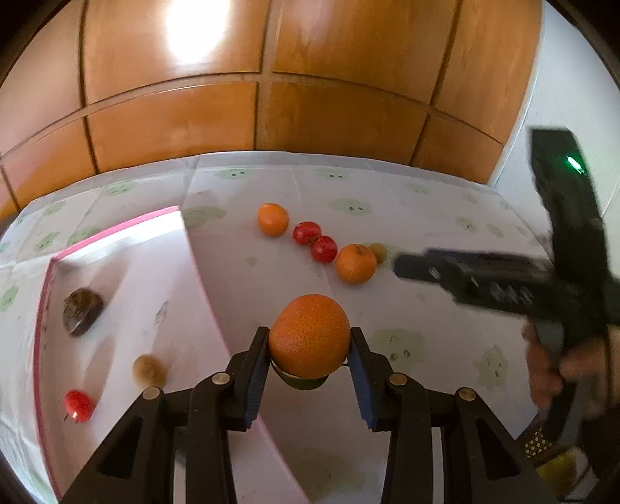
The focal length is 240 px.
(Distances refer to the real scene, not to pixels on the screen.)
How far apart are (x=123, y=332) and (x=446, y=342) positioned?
1.005 feet

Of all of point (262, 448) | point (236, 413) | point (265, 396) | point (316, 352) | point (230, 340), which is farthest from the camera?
point (230, 340)

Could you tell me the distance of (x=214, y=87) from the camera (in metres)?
0.315

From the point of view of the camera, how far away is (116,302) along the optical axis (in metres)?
0.171

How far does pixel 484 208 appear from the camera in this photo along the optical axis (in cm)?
47.0

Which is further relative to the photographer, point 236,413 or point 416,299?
point 416,299

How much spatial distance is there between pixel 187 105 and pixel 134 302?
0.375 meters

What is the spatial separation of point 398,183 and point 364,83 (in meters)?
0.225

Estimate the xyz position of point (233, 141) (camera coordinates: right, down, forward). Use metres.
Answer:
(-0.152, -0.259, 0.410)

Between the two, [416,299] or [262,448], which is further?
[416,299]

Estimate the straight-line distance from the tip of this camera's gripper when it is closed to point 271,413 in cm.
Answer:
7.2

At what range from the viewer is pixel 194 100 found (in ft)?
1.050

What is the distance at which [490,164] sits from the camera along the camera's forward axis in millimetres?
572

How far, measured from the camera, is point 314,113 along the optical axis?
15.91 inches

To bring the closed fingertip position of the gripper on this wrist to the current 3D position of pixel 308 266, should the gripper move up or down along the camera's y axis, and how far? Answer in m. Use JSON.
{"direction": "up", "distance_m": 0.039}

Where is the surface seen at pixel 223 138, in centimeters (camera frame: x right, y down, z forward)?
(-17.0, -26.2, 40.0)

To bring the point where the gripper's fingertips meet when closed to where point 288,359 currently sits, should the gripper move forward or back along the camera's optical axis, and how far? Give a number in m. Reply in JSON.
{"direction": "back", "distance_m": 0.034}

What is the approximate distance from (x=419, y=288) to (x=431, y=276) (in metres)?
0.125

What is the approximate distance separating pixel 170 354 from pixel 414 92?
62.4 cm

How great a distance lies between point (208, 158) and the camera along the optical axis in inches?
15.00

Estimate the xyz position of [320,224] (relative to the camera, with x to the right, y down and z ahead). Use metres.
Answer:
(0.015, -0.057, 0.294)

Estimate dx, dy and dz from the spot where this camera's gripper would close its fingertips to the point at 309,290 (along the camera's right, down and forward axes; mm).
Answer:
(1, -16, 94)

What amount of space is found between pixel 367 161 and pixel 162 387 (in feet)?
1.714

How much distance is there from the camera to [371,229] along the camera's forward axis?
307 mm

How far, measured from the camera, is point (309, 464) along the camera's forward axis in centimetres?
12.2

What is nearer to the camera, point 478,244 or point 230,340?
point 230,340

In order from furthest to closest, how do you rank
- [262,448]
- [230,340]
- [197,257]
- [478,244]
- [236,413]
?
[478,244]
[197,257]
[230,340]
[262,448]
[236,413]
